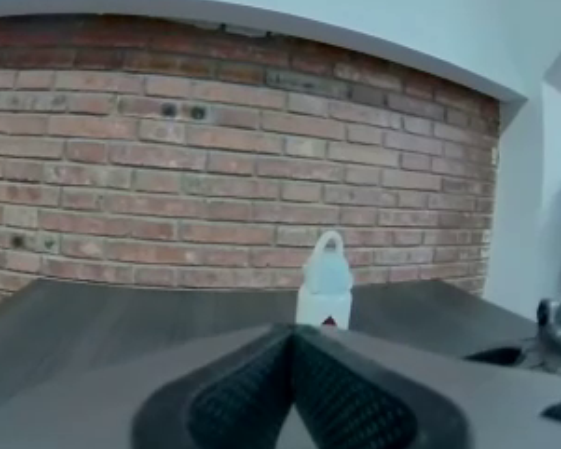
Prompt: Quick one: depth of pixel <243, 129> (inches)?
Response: Roughly 26.7 in.

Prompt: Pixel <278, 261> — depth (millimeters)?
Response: Maybe 749 mm.

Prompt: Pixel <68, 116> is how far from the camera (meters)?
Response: Looks like 0.578 m.

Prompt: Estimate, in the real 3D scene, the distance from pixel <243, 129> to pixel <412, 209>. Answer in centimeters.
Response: Estimated: 56.4 cm.

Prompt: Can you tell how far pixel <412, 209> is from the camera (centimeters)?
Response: The depth is 82.3 cm.

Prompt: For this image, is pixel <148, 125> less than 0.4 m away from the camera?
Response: no

